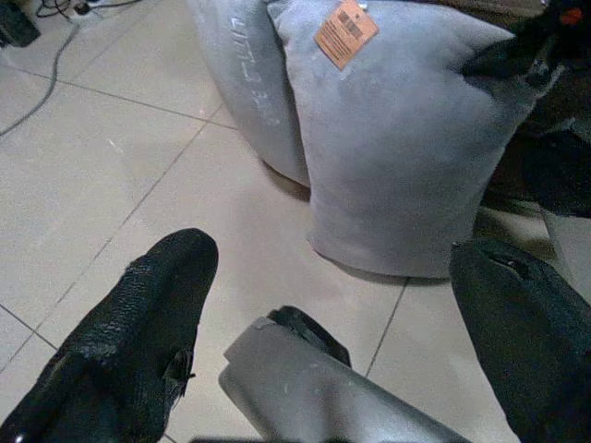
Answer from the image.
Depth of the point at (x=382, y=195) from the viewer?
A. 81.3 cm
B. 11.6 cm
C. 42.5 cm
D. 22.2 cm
C.
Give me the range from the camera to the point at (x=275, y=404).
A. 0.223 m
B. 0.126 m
A.
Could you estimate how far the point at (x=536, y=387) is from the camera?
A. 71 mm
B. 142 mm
A.
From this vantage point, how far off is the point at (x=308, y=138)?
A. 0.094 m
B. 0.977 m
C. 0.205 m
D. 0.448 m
D.
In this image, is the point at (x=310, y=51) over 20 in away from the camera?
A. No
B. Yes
A.
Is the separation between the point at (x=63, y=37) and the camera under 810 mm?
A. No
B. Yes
A.
